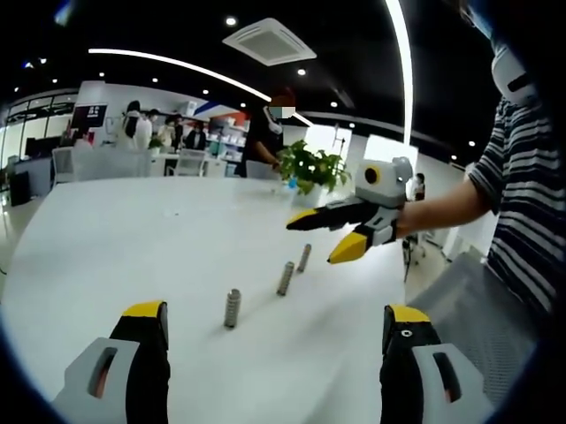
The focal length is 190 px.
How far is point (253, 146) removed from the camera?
4.849ft

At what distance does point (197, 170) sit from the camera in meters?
2.633

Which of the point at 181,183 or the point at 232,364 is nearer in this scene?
the point at 232,364

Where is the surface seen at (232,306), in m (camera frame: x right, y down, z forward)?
(-0.052, 0.096, 0.182)

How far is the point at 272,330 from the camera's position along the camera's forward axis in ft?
0.672

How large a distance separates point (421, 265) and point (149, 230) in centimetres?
375.8

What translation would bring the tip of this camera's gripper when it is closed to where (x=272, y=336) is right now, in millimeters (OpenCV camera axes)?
(-12, 85, 81)

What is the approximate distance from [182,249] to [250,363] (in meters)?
0.251

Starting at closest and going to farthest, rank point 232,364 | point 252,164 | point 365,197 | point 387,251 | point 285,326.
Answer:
point 232,364 < point 285,326 < point 365,197 < point 387,251 < point 252,164

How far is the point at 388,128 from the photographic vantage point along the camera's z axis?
3.910 metres

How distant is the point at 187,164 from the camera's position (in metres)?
2.498

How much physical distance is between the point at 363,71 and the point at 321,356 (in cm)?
376.7

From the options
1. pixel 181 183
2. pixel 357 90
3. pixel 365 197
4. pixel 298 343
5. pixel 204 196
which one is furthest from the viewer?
pixel 357 90

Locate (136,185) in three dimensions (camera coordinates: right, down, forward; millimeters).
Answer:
(-631, -144, 640)

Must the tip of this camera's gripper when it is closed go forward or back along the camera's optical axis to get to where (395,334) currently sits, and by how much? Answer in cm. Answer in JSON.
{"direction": "back", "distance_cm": 5.1}

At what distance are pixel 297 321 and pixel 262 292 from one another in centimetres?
7.4

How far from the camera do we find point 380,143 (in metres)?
4.269

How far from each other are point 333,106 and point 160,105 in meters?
4.641

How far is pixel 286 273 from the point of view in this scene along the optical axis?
266 millimetres

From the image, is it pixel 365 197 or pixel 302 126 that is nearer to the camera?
pixel 365 197

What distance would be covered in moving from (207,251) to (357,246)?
27.6 cm

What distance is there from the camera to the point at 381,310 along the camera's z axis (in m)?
0.271

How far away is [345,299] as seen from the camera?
11.52 inches

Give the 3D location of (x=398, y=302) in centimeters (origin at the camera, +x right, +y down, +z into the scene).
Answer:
(24.0, 17.1, 29.7)

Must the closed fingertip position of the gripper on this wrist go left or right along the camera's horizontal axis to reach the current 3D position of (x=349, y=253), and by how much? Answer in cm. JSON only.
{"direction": "right", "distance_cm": 7.4}

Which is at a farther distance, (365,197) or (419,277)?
(419,277)

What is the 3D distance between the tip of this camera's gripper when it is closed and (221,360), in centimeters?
11.4
